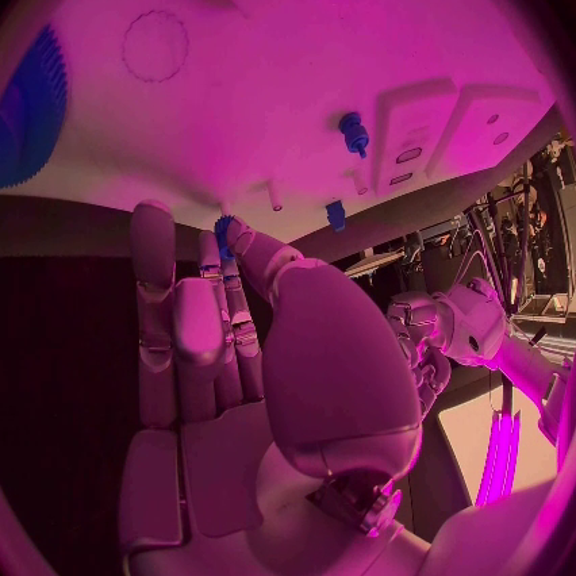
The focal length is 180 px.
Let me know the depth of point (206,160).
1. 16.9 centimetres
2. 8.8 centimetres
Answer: 2
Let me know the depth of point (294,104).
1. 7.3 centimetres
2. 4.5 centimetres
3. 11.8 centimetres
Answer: 1
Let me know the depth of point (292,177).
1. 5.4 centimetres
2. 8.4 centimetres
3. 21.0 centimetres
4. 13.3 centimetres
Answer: 4
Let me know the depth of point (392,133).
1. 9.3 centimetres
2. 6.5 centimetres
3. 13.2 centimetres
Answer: 1
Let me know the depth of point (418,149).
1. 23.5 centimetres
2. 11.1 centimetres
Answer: 2
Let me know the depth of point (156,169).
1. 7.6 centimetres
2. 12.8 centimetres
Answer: 1
